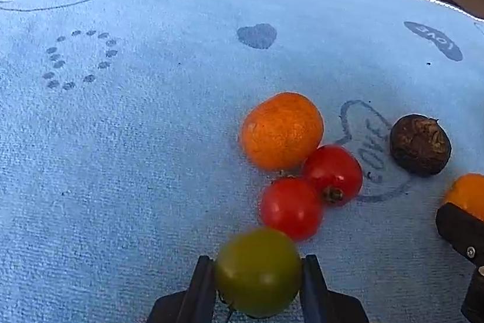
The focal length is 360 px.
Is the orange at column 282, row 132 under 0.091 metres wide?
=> Yes.
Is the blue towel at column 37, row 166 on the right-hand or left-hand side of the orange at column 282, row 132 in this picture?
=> Left.
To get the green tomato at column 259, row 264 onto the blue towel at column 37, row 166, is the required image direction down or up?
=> Up.
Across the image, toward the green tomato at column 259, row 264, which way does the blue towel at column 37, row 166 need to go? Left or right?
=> Right.
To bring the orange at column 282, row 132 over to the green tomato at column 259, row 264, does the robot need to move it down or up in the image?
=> Down.
